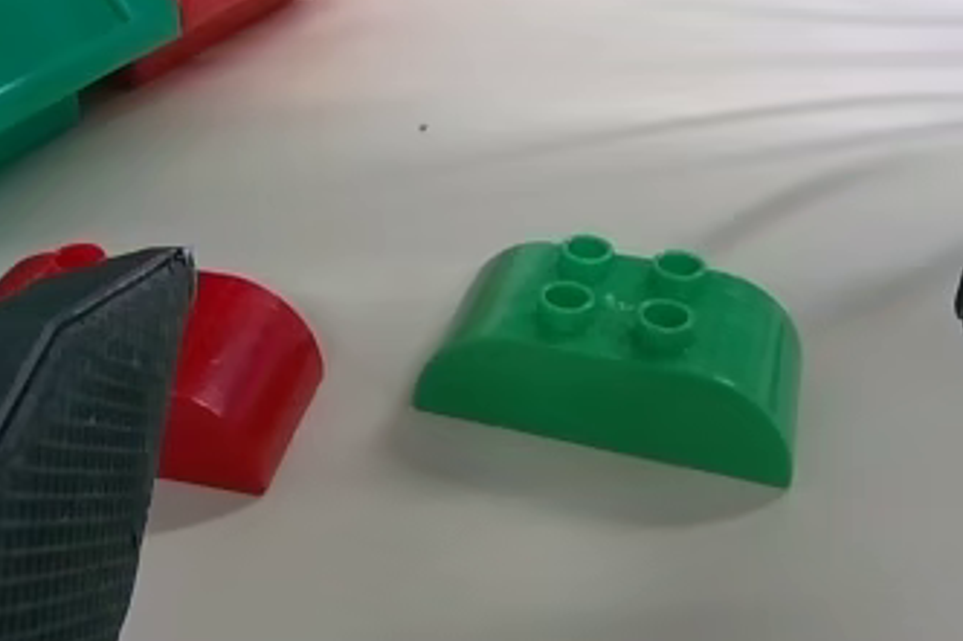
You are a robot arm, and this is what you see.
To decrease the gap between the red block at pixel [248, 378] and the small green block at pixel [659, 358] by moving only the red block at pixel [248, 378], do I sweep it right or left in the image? right
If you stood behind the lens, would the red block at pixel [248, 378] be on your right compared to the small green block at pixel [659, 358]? no
